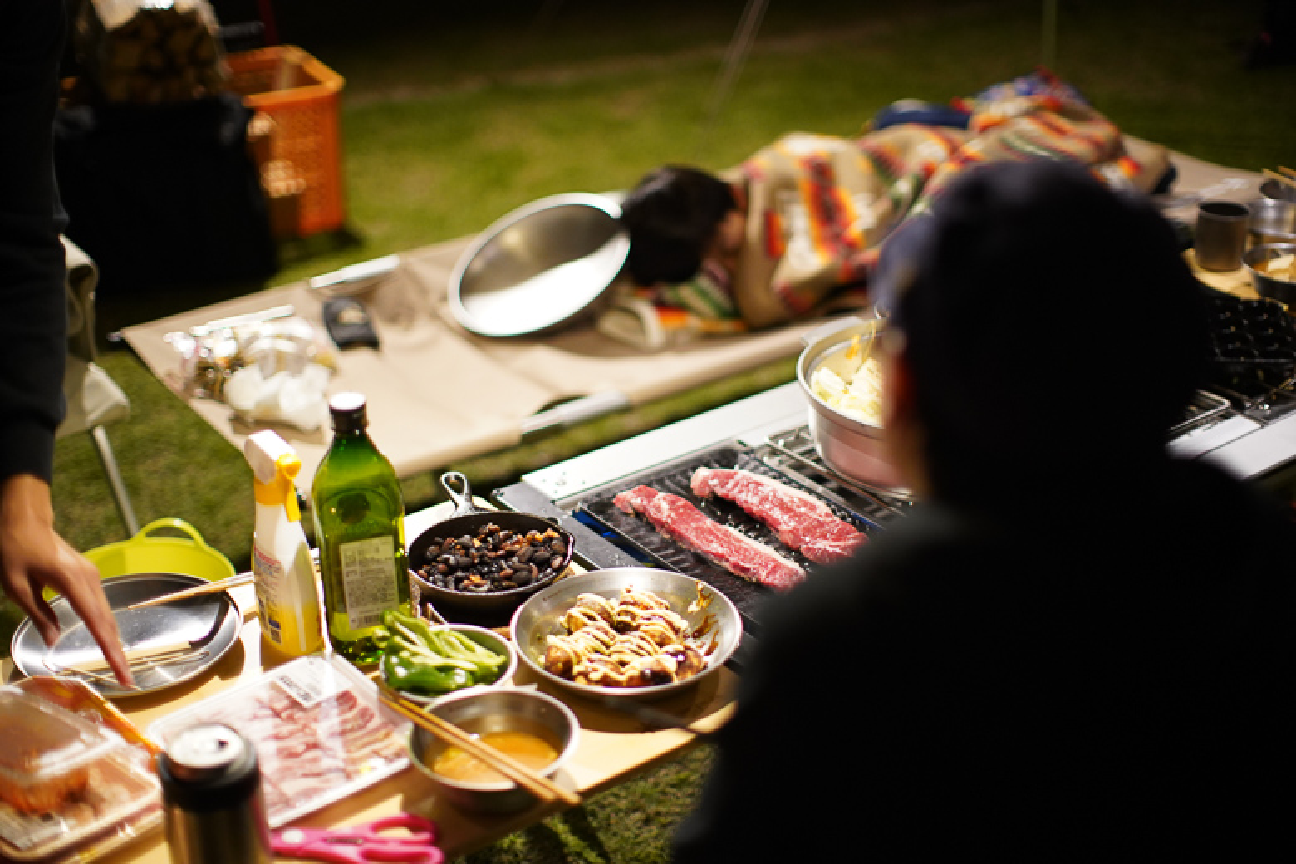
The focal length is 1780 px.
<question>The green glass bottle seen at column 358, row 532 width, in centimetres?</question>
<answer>Probably around 8.4 centimetres.</answer>
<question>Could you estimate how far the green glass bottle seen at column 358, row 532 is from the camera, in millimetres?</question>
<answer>Its depth is about 1730 millimetres.</answer>
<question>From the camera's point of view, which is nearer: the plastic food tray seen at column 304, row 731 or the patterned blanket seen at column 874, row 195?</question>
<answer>Looks like the plastic food tray.</answer>
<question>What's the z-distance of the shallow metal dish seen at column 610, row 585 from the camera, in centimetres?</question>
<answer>That's 185.6 centimetres.</answer>
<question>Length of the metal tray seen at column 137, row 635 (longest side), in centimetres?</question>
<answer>Probably 23.6 centimetres.</answer>
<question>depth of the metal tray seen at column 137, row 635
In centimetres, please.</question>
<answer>Approximately 181.1 centimetres.</answer>
